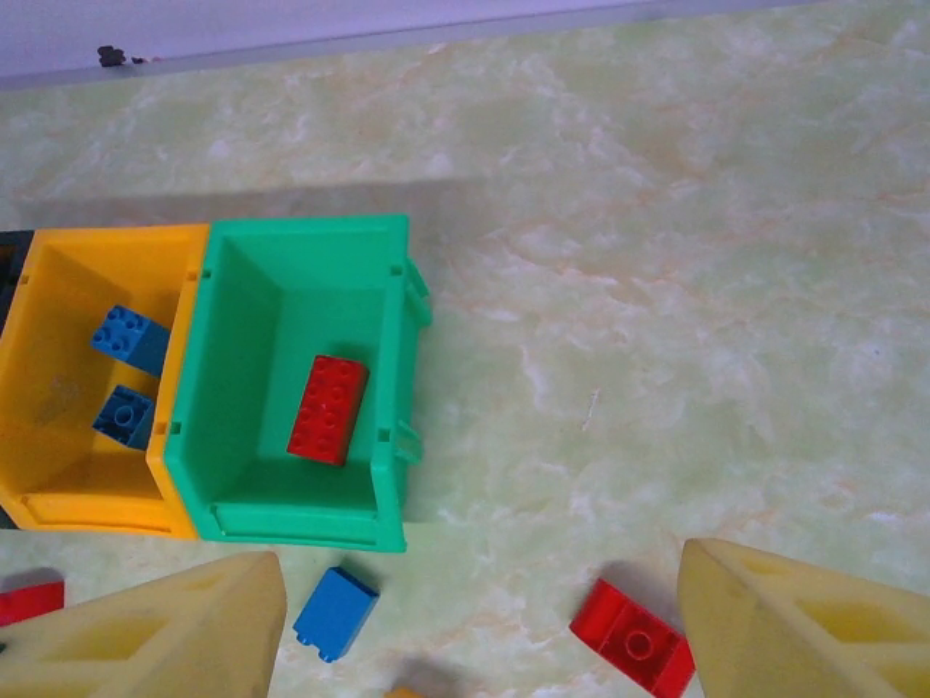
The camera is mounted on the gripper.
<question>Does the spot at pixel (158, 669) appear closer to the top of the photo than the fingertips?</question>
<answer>no</answer>
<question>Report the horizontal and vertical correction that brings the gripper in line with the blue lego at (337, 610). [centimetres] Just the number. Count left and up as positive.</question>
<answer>7.6, -19.3</answer>
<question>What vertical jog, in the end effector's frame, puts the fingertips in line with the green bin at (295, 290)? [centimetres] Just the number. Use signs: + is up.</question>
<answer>-5.5</answer>
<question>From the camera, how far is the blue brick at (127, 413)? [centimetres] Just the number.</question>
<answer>37.1</answer>
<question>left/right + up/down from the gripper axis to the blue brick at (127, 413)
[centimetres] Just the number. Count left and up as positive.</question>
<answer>22.8, -12.1</answer>
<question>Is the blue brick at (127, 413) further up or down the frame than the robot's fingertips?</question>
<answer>up</answer>
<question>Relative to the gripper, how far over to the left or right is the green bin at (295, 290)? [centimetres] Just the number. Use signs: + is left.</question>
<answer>12.3</answer>
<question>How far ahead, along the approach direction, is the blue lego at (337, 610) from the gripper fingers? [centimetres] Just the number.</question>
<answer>15.7</answer>
